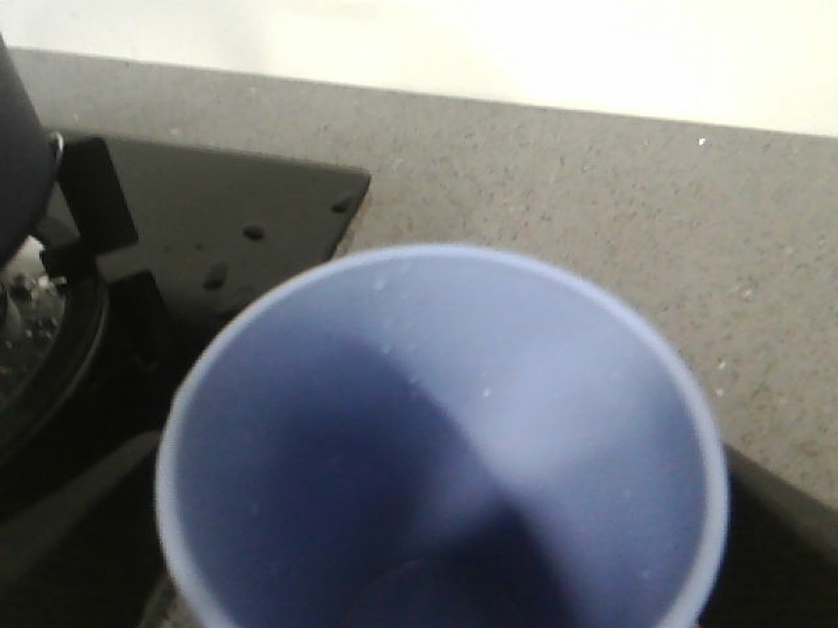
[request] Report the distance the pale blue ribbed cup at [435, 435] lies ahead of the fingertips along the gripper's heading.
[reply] 1.9 centimeters
